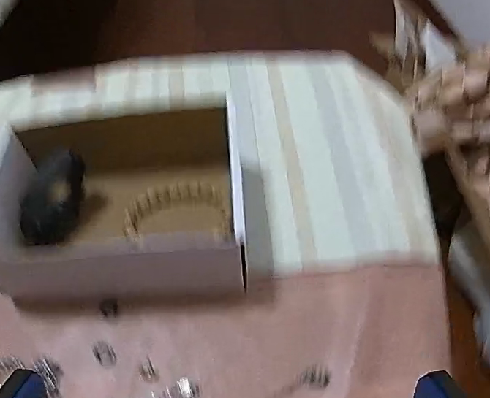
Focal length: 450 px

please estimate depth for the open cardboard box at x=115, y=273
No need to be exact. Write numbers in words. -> Twenty-seven centimetres
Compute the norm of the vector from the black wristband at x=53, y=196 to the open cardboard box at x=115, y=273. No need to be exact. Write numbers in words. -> Nine centimetres
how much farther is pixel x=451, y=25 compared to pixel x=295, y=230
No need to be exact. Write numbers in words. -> Eighty-three centimetres
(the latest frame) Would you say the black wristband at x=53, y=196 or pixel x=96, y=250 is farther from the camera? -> The black wristband at x=53, y=196
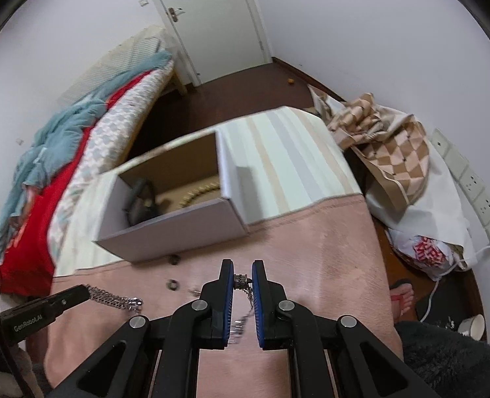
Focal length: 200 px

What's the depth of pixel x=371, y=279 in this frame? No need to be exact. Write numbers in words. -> Sixteen centimetres
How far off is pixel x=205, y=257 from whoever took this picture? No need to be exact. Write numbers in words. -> Twenty-two centimetres
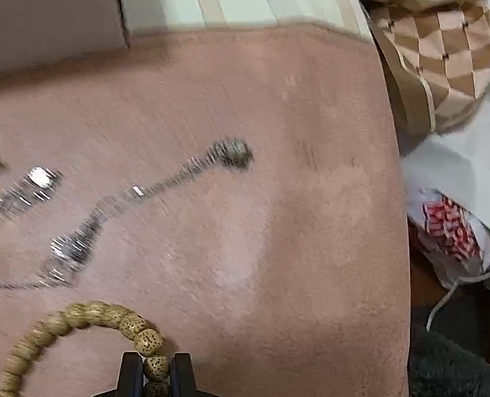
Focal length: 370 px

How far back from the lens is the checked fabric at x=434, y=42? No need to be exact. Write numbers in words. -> Fifty-five centimetres
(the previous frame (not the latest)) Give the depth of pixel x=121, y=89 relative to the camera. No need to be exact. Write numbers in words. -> One hundred twenty centimetres
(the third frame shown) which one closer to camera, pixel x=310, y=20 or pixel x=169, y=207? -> Pixel x=169, y=207
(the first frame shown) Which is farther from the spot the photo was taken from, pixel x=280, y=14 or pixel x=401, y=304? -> Pixel x=280, y=14
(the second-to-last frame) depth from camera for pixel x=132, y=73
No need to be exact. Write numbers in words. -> One hundred thirty centimetres
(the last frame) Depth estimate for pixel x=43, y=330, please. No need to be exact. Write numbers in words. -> Twelve centimetres
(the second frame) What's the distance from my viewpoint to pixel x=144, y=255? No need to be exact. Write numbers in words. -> Twenty-three centimetres
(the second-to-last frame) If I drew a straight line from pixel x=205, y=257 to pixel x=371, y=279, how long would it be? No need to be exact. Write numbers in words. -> Eighteen centimetres
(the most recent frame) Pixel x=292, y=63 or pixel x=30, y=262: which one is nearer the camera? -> Pixel x=30, y=262
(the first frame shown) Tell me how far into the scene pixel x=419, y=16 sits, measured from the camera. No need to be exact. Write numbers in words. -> Eighty-eight centimetres
